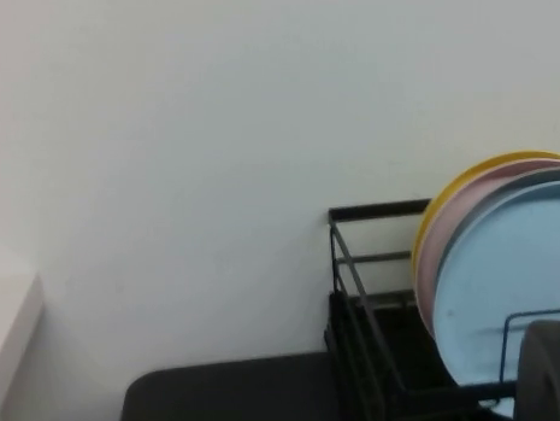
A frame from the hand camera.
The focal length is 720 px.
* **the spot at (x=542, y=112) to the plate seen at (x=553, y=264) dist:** 183 mm
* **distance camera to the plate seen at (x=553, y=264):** 585 mm
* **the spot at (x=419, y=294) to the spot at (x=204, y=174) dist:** 231 mm
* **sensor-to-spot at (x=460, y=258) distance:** 574 mm
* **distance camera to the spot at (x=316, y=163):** 698 mm
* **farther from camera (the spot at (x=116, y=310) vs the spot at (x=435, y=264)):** the spot at (x=116, y=310)
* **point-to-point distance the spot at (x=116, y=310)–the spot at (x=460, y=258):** 353 mm
